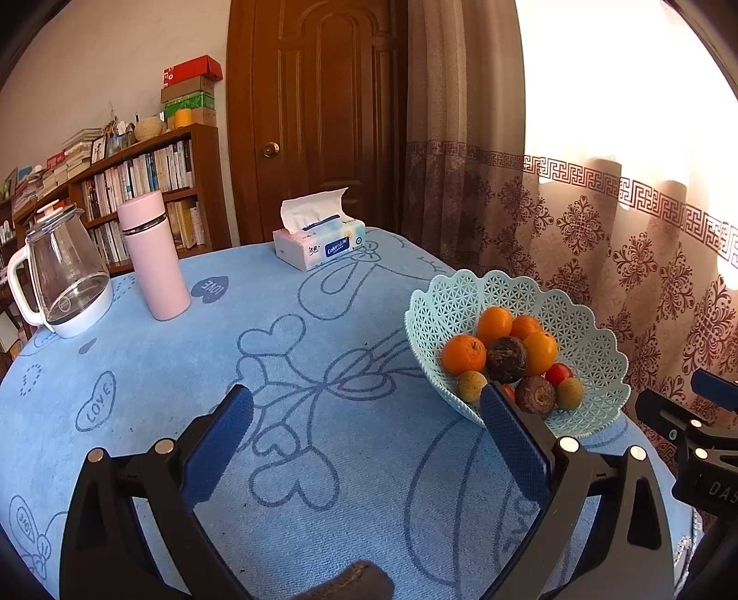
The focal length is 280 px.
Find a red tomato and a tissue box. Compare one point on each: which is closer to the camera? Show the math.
Red tomato: at (559, 371), depth ≈ 20.5 cm
Tissue box: at (331, 238), depth ≈ 41.6 cm
Comparison: 20.5 < 41.6
Closer: red tomato
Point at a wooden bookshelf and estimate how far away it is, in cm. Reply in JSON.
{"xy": [206, 151], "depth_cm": 89.8}
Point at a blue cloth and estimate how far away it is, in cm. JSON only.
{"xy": [352, 461], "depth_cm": 17.2}
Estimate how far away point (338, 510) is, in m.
0.141
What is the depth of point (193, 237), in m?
1.025
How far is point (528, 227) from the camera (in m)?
0.646
